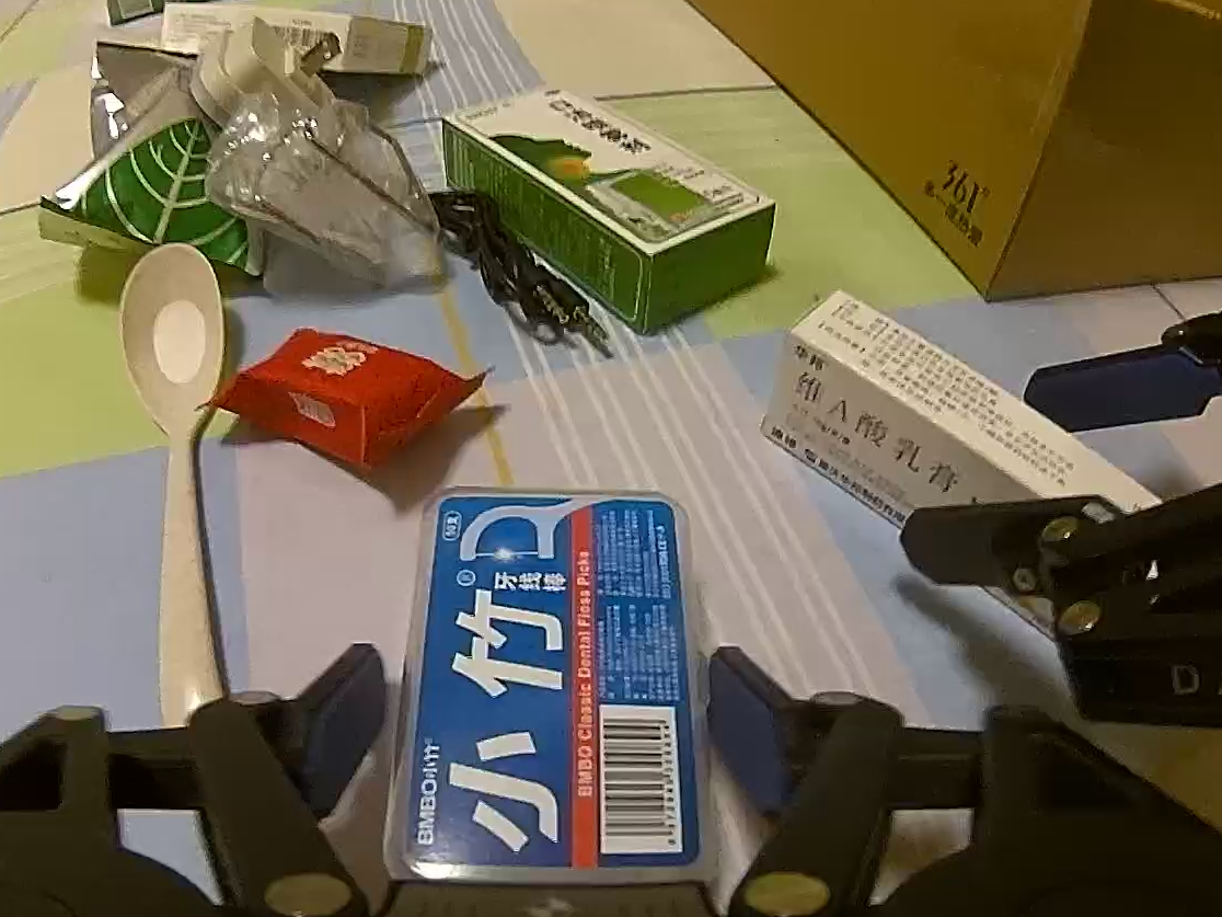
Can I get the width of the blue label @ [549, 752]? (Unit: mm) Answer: 46
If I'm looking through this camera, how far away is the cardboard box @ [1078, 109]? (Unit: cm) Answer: 20.4
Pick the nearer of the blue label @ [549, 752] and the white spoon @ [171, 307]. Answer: blue label
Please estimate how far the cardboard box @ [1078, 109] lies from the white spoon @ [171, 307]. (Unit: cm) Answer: 29.4
